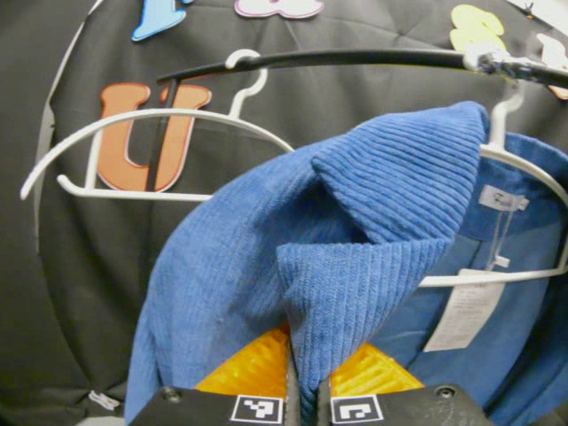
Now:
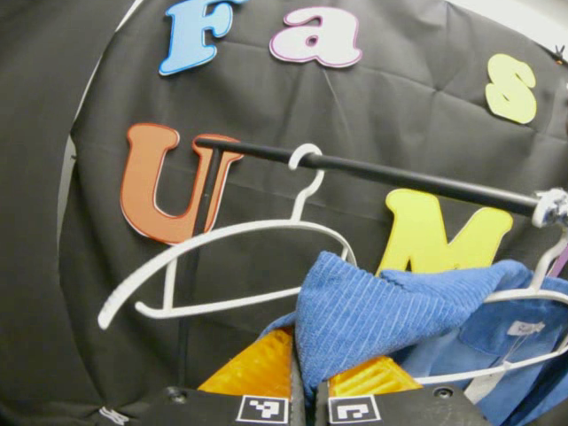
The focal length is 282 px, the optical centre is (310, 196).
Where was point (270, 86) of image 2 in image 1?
[235, 39]
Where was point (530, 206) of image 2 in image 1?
[458, 56]
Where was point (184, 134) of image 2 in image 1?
[154, 89]
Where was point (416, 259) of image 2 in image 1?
hidden
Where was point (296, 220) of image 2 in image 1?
[232, 117]
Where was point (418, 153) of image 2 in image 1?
[383, 91]
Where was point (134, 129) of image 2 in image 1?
[107, 90]
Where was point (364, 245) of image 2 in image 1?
hidden
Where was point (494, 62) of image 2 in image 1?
[458, 11]
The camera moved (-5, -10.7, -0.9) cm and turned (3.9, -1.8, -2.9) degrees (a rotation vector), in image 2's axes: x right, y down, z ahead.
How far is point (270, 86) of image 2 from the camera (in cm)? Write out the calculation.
Match in image 1: (235, 39)
Lens distortion: too large to triangulate
Estimated depth ≈ 61.4 cm
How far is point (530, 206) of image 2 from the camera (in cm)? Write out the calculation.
Match in image 1: (458, 56)
Lens distortion: too large to triangulate
Estimated depth ≈ 16.8 cm
